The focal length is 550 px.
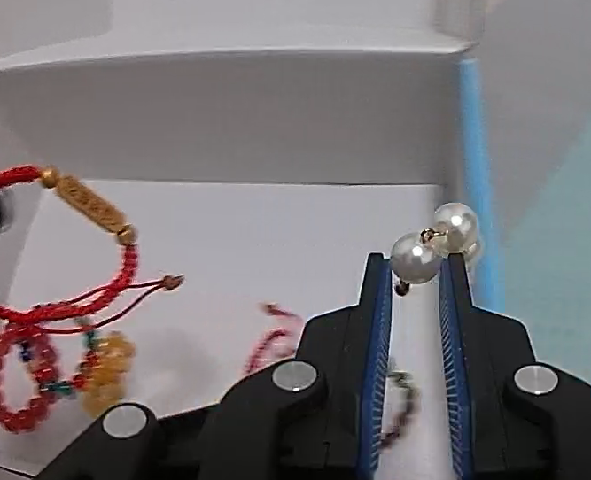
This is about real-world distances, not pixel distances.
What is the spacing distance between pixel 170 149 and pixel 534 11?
0.387m

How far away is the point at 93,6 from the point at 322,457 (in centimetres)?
52.6

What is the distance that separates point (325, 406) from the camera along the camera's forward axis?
8.0 centimetres

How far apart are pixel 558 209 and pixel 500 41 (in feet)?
0.659

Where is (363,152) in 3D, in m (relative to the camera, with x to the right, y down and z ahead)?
(0.044, -0.057, 0.351)

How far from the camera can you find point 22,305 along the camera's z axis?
376mm

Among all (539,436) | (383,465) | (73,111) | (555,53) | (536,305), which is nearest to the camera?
(539,436)

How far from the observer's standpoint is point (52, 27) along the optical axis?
0.418m

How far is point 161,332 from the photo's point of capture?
0.349 metres

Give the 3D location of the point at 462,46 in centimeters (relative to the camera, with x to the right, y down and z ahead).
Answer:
(8.8, -10.3, 26.9)

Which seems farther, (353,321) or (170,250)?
(170,250)

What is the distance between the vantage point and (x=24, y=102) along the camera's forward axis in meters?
0.351

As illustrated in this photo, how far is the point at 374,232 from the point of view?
36.1 centimetres

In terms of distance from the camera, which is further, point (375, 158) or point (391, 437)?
point (375, 158)

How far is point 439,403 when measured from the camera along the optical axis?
297 mm

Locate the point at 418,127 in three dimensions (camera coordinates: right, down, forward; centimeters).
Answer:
(7.5, -6.9, 32.3)

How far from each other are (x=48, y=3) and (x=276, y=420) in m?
0.452

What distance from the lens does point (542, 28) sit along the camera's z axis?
465mm

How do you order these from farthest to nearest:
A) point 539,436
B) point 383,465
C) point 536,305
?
point 536,305
point 383,465
point 539,436

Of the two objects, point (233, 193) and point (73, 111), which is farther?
point (233, 193)

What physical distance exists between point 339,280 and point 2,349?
25.2 centimetres

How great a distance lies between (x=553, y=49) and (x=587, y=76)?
1.87 inches

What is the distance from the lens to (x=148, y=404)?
325 mm
